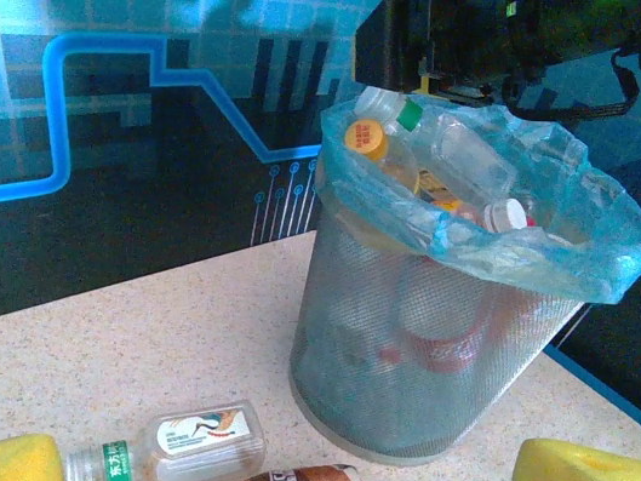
If you index the photo as a matrix with rows counted from the top, does the white cap at [505, 215] sit in a later row than the white label at [188, 433]?
=> no
Moving the white cap at [505, 215] only sideways to close the gap with the white label at [188, 433], does it go right or left?
=> left
To close the horizontal gap between the white cap at [505, 215] and the gripper by moving only the white cap at [505, 215], should it be shifted left or right?
=> left
If the picture were gradually cropped from its left side, which of the white label at [188, 433] or the orange cap at [366, 138] would survive longer?
=> the orange cap
